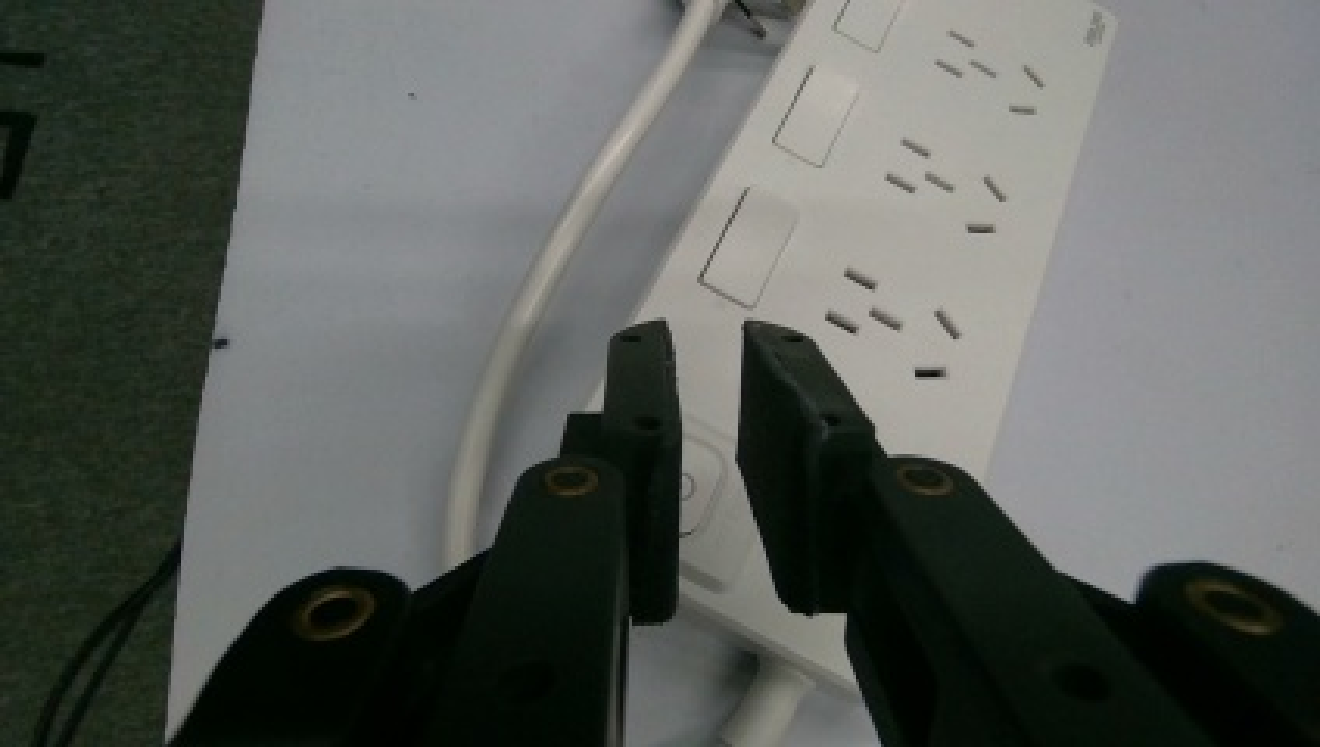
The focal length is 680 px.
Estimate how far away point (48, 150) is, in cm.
76.2
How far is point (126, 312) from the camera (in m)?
0.726
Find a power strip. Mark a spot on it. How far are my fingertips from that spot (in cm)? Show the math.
Where the fingertips would meet: at (720, 385), depth ~ 11.2 cm
Power strip: at (867, 234), depth ~ 16.1 cm
Ahead = object depth - fingertip depth = 16.1 - 11.2 = 4.9 cm
Right of the fingertips ~ 3.9 cm
Down from the fingertips ~ -3.5 cm
Straight-line distance = sqrt(ahead**2 + right**2 + down**2) = sqrt(4.9**2 + 3.9**2 + (-3.5)**2) = 7.2 cm
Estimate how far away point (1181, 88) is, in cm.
23.0
